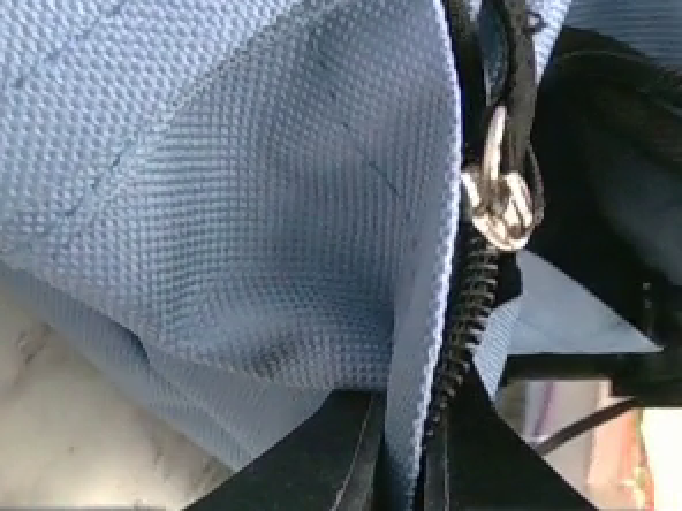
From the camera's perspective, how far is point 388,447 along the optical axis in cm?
10.5

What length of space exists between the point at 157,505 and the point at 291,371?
142 mm

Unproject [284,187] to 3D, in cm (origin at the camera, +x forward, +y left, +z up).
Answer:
(12.2, 0.7, 0.9)

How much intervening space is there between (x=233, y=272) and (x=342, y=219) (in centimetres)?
1.6

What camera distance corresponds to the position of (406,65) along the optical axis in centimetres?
10.8

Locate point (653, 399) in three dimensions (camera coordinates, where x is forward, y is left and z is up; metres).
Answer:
(0.451, -0.161, -0.075)

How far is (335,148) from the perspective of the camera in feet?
0.39

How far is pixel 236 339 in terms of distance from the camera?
0.411 feet

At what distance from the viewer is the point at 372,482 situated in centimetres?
9.4

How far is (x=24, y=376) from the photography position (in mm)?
212

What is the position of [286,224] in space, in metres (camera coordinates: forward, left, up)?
(0.124, 0.007, 0.004)

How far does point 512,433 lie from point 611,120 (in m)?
0.09

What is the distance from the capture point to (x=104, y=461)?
0.23 metres

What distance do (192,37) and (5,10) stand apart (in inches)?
0.72

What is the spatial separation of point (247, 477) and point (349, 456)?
0.01 metres

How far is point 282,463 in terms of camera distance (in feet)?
0.31

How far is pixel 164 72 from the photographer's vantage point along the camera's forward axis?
0.10 metres
